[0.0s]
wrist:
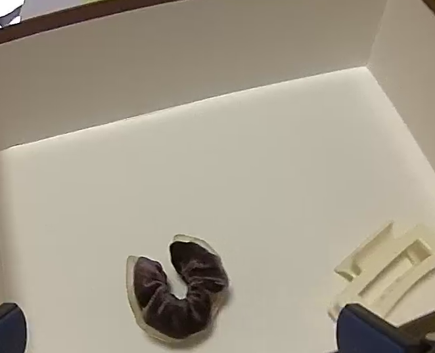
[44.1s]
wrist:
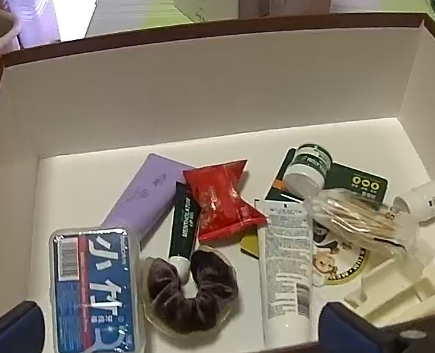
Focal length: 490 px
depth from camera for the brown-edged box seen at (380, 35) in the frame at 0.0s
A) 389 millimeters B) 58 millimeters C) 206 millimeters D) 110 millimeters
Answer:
A
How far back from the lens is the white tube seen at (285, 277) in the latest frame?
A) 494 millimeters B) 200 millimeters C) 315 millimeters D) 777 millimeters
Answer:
C
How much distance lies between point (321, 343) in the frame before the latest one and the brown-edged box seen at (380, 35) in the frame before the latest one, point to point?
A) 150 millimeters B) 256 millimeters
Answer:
B
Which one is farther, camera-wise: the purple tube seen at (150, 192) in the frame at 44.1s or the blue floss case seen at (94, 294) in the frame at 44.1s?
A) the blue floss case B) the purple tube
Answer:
B
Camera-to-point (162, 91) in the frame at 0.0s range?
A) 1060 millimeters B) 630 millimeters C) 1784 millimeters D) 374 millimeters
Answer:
D
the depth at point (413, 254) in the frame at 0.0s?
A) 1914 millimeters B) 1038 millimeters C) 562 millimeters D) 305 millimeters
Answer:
D
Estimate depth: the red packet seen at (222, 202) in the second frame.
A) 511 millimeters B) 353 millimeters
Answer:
B
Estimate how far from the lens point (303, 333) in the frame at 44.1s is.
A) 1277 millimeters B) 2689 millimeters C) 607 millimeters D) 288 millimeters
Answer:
D
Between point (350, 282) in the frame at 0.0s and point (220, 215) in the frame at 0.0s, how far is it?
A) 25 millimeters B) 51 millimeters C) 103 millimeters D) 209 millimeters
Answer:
C
